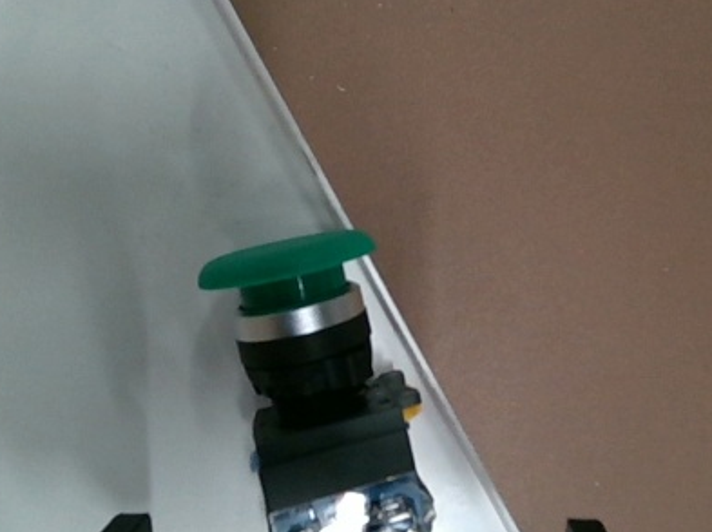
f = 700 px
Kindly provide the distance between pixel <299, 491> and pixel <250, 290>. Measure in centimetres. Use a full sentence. Measured in 3D, the distance from pixel <299, 491> to pixel <250, 290> is 4.5 cm.
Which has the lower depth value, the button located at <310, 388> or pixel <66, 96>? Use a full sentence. Measured from the camera, the closer of the button located at <310, 388> and pixel <66, 96> is the button located at <310, 388>.
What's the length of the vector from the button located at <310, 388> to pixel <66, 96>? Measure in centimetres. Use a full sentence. A string stretched from the button located at <310, 388> to pixel <66, 96> would measure 11.9 cm.
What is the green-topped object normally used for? It is pressed by hand to operate an electrical circuit, such as starting a machine.
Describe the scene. A push button with a green mushroom-shaped head, a silver collar and a black body lies on its side on a pale grey surface. A slanted edge separates that surface from a plain brown area on the right. Two dark gripper tips show at the bottom of the photo.
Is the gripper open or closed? It is open.
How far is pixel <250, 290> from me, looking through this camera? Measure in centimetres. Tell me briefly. The distance between the lens and pixel <250, 290> is 15.6 cm.
